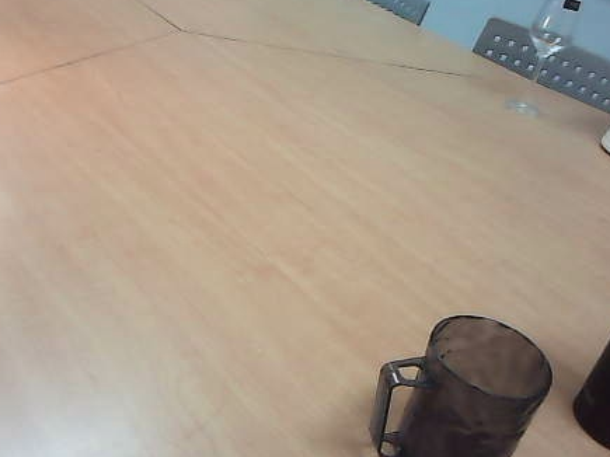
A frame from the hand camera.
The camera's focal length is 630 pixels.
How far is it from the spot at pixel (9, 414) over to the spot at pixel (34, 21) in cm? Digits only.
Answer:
83.2
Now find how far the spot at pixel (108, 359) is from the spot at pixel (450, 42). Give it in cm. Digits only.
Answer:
126.8
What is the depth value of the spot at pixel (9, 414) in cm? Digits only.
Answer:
40.2
